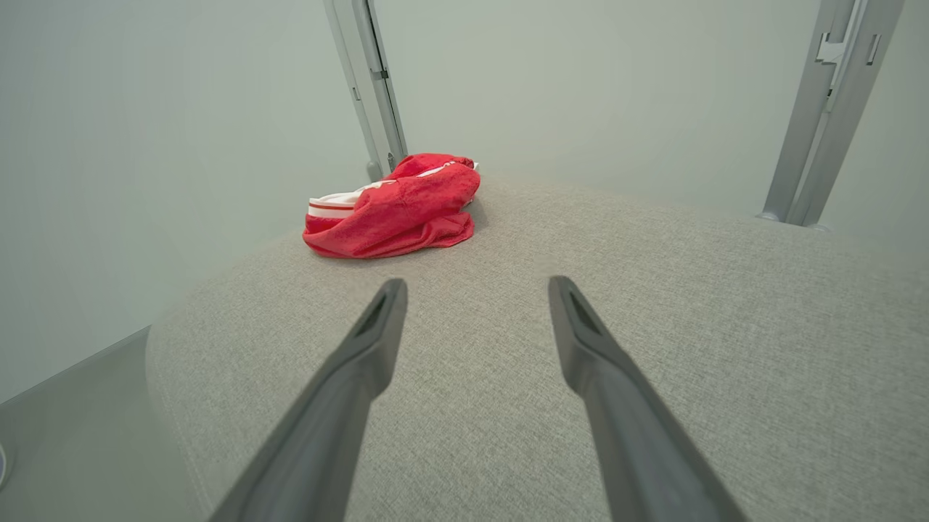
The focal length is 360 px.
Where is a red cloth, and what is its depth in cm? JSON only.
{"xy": [408, 218], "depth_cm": 34.9}
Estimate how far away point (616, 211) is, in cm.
39.5
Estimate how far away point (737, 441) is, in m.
0.17
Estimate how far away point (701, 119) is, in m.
0.59
